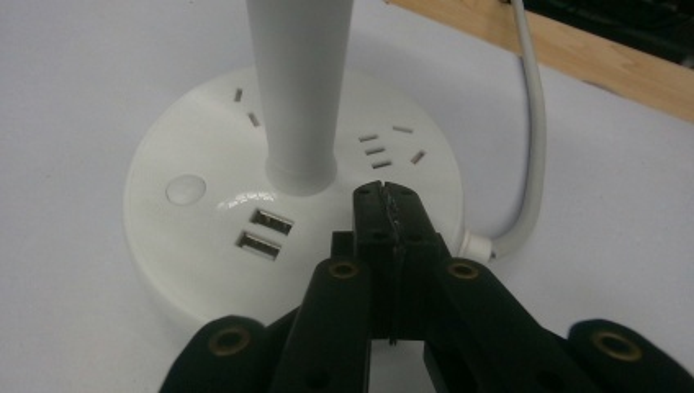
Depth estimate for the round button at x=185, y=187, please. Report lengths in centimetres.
11.6 centimetres

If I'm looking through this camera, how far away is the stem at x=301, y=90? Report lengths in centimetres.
8.5 centimetres

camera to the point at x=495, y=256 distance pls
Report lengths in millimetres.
126 millimetres

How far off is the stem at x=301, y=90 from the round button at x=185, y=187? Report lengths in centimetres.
5.6 centimetres

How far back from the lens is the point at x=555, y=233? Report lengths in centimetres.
15.5 centimetres

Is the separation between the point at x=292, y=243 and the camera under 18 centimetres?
yes

